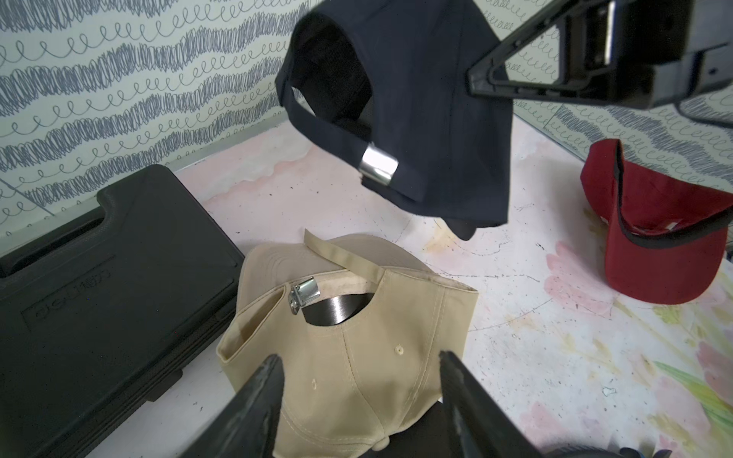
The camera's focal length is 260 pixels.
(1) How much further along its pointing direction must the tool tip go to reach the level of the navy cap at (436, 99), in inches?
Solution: 5.2 inches
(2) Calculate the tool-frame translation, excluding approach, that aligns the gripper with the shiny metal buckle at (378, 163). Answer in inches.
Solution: right by 0.4 inches, up by 1.9 inches
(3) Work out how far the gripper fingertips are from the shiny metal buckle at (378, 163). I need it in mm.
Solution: 104 millimetres
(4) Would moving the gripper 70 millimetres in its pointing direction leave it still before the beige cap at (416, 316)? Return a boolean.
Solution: true
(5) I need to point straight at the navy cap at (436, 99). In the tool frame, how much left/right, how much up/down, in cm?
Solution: right by 5.1 centimetres, up by 7.9 centimetres
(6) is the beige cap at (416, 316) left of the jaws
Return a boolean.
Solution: false
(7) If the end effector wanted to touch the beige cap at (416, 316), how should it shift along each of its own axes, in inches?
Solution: right by 2.1 inches, down by 3.9 inches, forward by 4.7 inches
